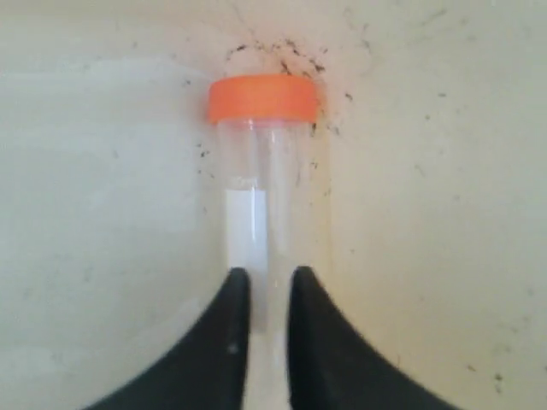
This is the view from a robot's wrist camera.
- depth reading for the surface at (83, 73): 115 mm
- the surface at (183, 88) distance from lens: 122 mm
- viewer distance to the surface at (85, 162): 116 mm
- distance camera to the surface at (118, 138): 119 mm
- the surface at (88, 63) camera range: 115 mm
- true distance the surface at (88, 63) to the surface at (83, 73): 3 mm
